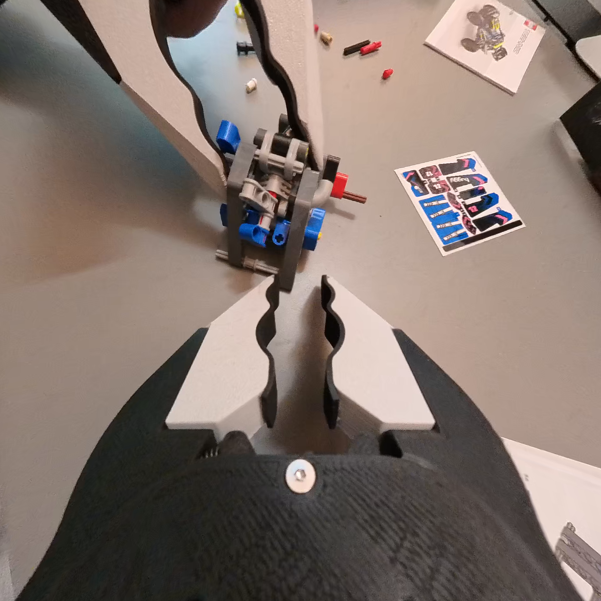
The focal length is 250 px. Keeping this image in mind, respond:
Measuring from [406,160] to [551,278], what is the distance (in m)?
0.14

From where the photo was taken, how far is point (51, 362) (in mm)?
127

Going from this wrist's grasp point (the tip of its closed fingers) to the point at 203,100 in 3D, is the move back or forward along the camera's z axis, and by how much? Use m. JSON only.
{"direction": "forward", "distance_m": 0.039}

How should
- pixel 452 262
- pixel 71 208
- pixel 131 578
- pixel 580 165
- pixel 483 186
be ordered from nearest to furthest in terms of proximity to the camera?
pixel 131 578 → pixel 71 208 → pixel 452 262 → pixel 483 186 → pixel 580 165

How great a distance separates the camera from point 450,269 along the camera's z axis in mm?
181

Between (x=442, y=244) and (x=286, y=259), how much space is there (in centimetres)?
12.3

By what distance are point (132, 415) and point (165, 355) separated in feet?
0.26

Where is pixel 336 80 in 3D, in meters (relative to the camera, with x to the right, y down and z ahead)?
(0.031, -0.193, 0.221)

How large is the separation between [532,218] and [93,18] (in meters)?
0.29

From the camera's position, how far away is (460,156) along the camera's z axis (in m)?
0.22

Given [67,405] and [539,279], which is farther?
[539,279]

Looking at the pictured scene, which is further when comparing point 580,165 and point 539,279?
point 580,165

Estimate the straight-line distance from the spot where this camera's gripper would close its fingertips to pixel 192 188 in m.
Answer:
0.10

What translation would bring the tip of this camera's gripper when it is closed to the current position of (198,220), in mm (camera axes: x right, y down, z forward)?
(-66, -37, 10)

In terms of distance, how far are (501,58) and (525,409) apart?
13.64 inches

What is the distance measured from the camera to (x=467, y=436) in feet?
0.20

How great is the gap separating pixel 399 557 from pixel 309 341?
11.2cm

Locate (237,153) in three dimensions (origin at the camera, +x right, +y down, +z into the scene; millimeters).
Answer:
(-28, -66, 113)

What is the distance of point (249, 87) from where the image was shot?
0.642ft

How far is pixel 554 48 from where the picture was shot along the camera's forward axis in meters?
0.29

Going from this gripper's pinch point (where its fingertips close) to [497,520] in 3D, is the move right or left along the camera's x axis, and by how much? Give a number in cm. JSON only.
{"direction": "right", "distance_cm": 3.7}

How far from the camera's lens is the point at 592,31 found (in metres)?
0.31

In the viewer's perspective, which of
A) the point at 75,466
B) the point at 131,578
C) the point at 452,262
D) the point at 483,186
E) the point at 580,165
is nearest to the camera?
the point at 131,578

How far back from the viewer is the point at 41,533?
0.355 ft

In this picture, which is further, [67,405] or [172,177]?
[172,177]

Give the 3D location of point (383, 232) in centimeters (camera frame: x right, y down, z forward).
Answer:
(6.0, -4.9, 18.2)

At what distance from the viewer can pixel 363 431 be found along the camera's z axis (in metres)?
0.07
